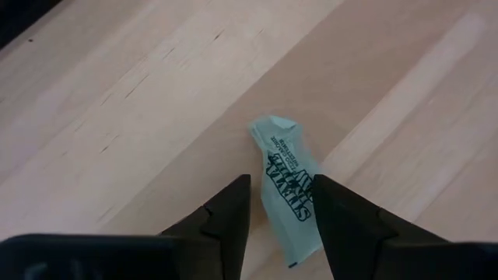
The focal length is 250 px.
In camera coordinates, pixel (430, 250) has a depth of 0.04 m.
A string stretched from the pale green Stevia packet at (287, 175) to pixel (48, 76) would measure 0.11 m.
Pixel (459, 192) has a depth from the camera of 0.10 m.
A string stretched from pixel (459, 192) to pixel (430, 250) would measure 0.09 m.
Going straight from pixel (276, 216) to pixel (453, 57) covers 0.11 m.
